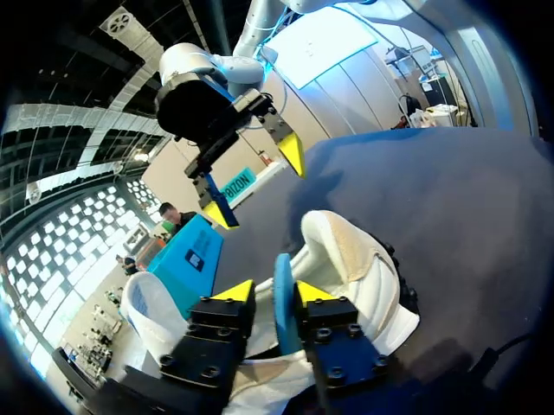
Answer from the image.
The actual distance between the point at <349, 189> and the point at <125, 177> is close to 27.3 feet.
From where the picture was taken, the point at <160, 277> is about 1.0 feet away.
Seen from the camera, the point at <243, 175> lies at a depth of 5.6 feet.
